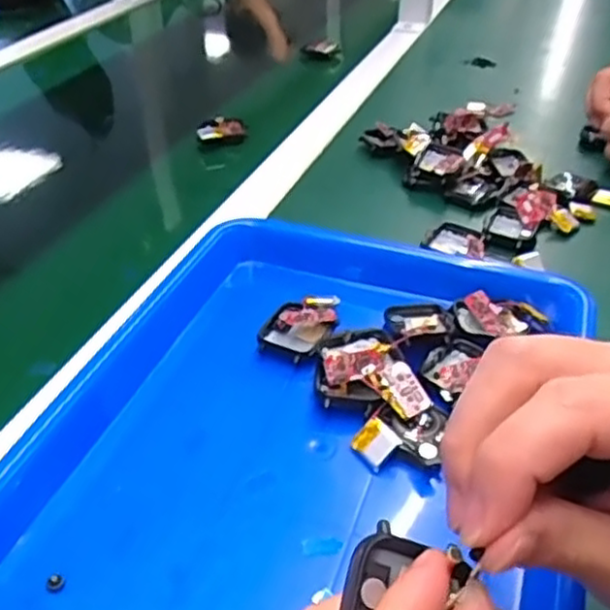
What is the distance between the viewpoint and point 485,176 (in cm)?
59.0

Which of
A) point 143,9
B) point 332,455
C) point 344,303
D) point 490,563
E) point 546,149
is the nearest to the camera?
point 490,563

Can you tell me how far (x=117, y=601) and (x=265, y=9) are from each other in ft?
6.785

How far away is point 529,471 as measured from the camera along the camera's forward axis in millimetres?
171

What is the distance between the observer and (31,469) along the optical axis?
32.9cm

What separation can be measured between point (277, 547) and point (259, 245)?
0.754 feet

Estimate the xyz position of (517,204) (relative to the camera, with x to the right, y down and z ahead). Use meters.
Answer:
(0.164, -0.078, 0.550)

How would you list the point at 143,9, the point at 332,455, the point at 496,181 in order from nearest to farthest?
the point at 332,455 → the point at 496,181 → the point at 143,9

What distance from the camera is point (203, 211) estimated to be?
1.274 meters

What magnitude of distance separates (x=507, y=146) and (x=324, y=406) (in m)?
0.353

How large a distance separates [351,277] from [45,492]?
0.775ft

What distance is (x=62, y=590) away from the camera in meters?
0.291

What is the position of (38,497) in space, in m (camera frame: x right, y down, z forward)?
(-0.123, 0.089, 0.323)

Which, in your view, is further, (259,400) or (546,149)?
(546,149)

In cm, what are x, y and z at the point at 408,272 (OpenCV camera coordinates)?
(6.8, -2.1, 46.4)

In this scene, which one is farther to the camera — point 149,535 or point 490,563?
point 149,535

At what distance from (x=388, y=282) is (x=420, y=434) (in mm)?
141

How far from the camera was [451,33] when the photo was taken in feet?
3.092

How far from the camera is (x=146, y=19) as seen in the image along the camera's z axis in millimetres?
1112

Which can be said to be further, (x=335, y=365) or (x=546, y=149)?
(x=546, y=149)

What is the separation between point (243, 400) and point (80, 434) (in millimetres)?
87

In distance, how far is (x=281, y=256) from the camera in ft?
1.587

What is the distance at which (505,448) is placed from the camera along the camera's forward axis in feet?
0.573
